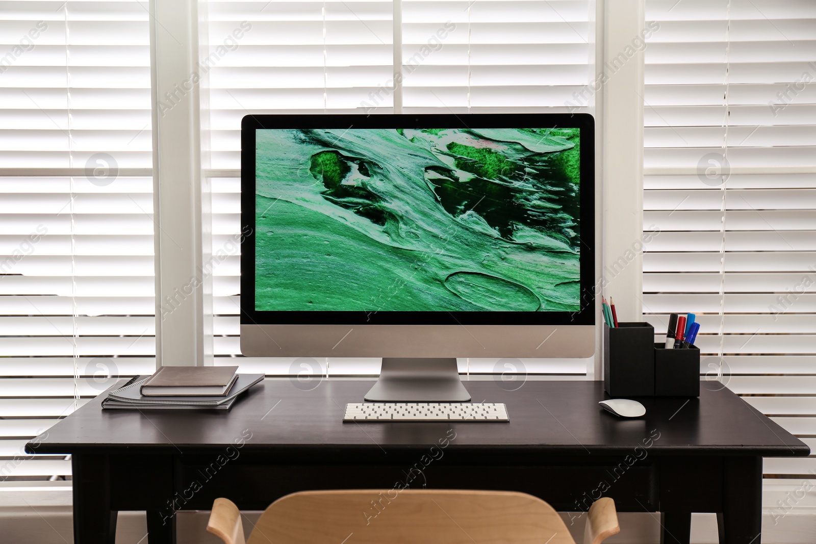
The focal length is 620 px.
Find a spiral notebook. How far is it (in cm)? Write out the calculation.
Location: (174, 402)
Endpoints: (102, 402), (262, 378)
Size in the image = sqrt((262 - 102)^2 + (402 - 378)^2) = 162 px
Actual size ≈ 28.5 cm
Distance = focal length * actual size / size in the image = 620 * 28.5 / 162 = 109.1 cm
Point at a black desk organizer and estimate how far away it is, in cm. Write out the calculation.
Location: (647, 364)
Endpoints: (604, 349), (699, 382)
Size in the image = sqrt((699 - 604)^2 + (382 - 349)^2) = 101 px
Actual size ≈ 18.7 cm
Distance = focal length * actual size / size in the image = 620 * 18.7 / 101 = 114.8 cm
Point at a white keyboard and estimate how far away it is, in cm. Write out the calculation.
Location: (426, 412)
Endpoints: (346, 412), (506, 412)
Size in the image = 506 - 346 = 160 px
Actual size ≈ 26.8 cm
Distance = focal length * actual size / size in the image = 620 * 26.8 / 160 = 103.8 cm
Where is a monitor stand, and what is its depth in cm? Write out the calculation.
Location: (418, 381)
Endpoints: (374, 384), (461, 381)
Size in the image = sqrt((461 - 374)^2 + (384 - 381)^2) = 87 px
Actual size ≈ 16.4 cm
Distance = focal length * actual size / size in the image = 620 * 16.4 / 87 = 116.9 cm
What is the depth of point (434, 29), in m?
1.367
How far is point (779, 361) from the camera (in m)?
1.363
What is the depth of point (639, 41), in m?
1.334
